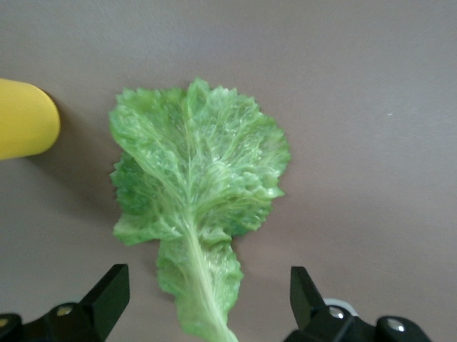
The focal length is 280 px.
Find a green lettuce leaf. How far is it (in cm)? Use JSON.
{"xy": [202, 164], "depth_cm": 17.1}
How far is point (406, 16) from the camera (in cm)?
17.1
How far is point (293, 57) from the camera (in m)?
0.176
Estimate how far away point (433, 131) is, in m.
0.185
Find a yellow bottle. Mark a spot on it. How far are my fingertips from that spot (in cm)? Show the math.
Where the fingertips would meet: pixel (212, 272), depth ~ 16.4 cm
Yellow bottle: pixel (29, 114), depth ~ 15.6 cm
Forward = object depth - fingertip depth = 15.6 - 16.4 = -0.8 cm
Right of the fingertips ~ -10.3 cm
Down from the fingertips ~ -9.3 cm
Distance = sqrt(forward**2 + right**2 + down**2) = sqrt((-0.8)**2 + (-10.3)**2 + (-9.3)**2) = 13.9 cm
